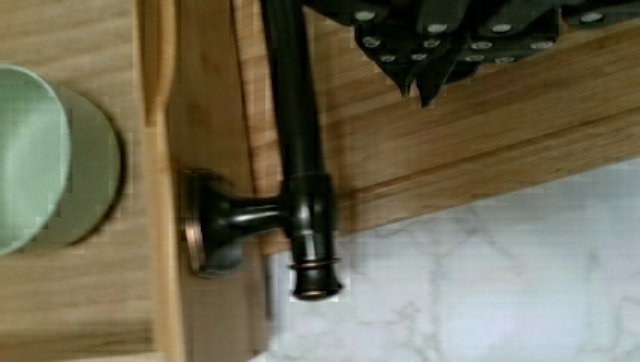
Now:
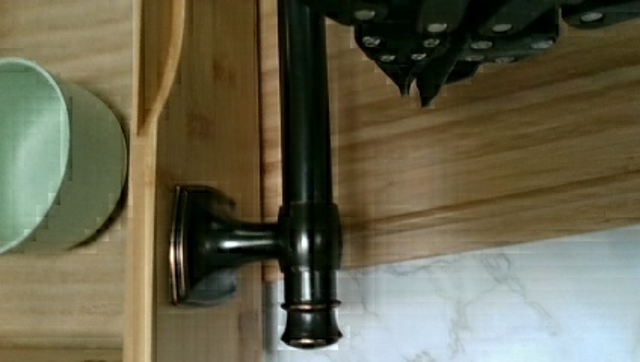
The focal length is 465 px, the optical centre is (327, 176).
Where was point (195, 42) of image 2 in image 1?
[184, 38]
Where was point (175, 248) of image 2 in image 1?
[192, 225]
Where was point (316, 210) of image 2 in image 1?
[313, 180]
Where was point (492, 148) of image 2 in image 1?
[457, 116]
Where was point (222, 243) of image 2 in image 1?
[232, 218]
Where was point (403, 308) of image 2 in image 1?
[389, 266]
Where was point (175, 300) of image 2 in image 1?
[196, 271]
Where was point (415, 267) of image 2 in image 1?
[397, 229]
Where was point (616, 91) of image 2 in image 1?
[558, 58]
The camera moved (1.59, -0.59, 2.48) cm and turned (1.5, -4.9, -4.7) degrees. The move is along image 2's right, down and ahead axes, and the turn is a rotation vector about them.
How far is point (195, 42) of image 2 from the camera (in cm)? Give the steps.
In image 1: (184, 38)
Lens distortion: small
With the camera's turn undone = (184, 38) rotated by (-1.5, 4.9, 4.7) degrees = (238, 45)
Shift in x = 238 − 195 = 43 px
Pixels from centre = 238 − 327 = -89 px
Depth = (focal length × move right − pixels from centre × move ahead) / shift = (465 × 1.59 − (-89) × 2.48) / 43 = (739.35 − (-220.72)) / 43 = 960.07 / 43 = 22.3 cm
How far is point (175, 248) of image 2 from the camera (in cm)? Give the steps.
In image 1: (192, 225)
Lens distortion: small
With the camera's turn undone = (192, 225) rotated by (-1.5, 4.9, 4.7) degrees = (230, 227)
Shift in x = 230 − 175 = 55 px
Pixels from centre = 230 − 327 = -97 px
Depth = (focal length × move right − pixels from centre × move ahead) / shift = (465 × 1.59 − (-97) × 2.48) / 55 = (739.35 − (-240.56)) / 55 = 979.91 / 55 = 17.8 cm
